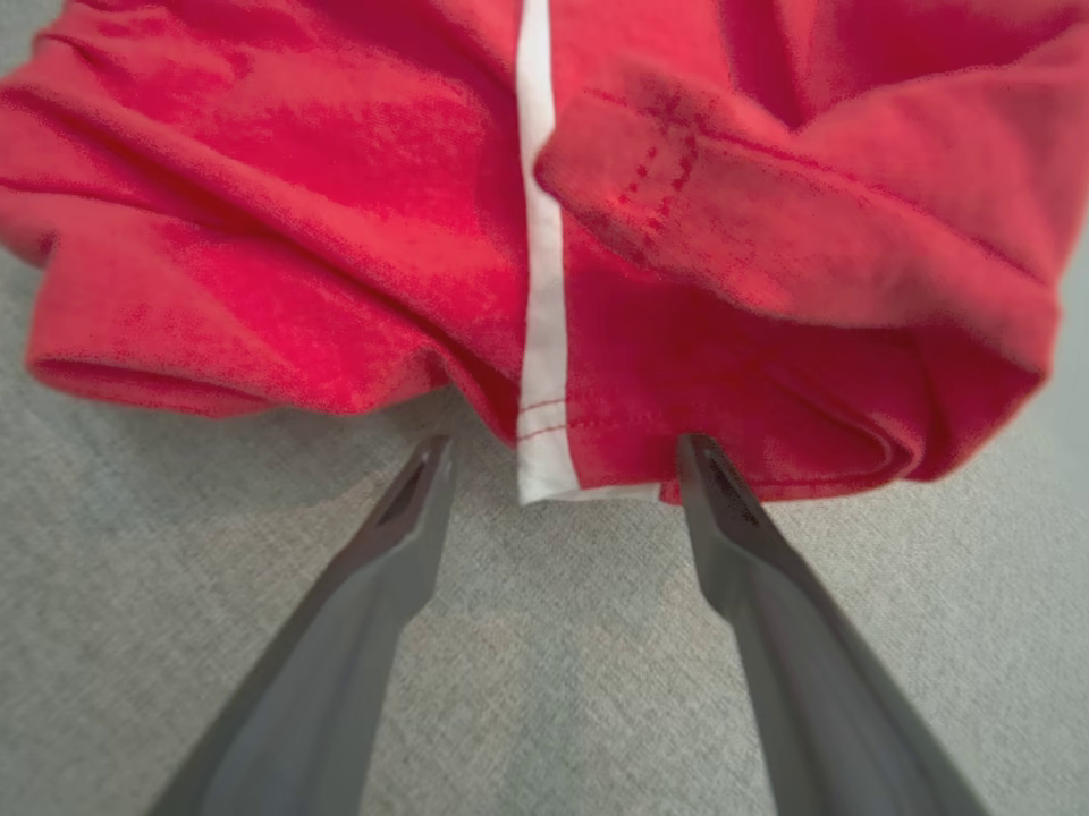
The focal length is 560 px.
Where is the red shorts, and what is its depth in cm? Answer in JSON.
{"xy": [273, 262], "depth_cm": 9.6}
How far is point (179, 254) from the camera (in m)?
0.09
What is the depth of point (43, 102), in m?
0.09
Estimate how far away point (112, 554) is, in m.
0.11
